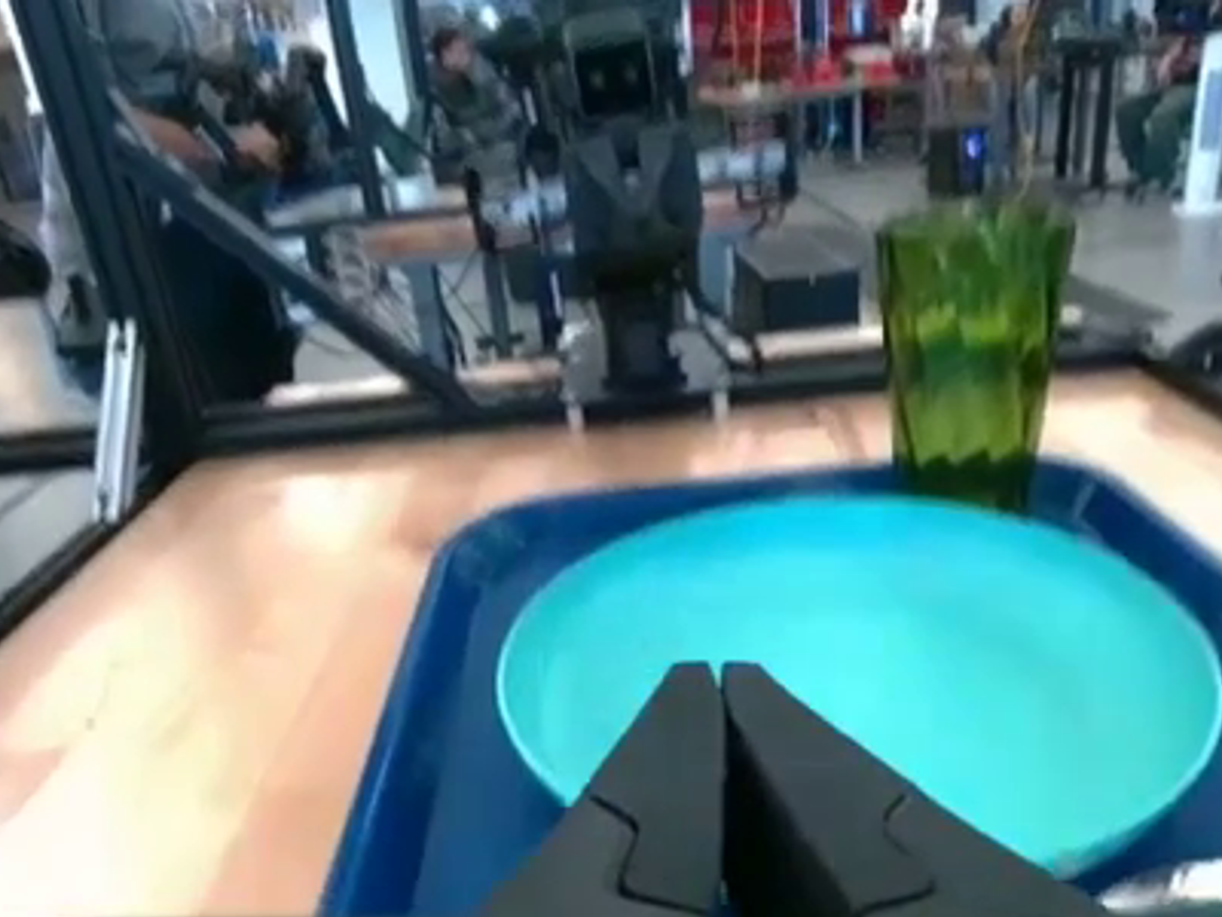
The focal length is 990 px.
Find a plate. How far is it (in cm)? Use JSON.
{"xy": [966, 637], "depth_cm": 39.4}
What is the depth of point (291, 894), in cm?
31.9
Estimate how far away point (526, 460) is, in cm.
68.7
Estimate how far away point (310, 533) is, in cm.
60.2
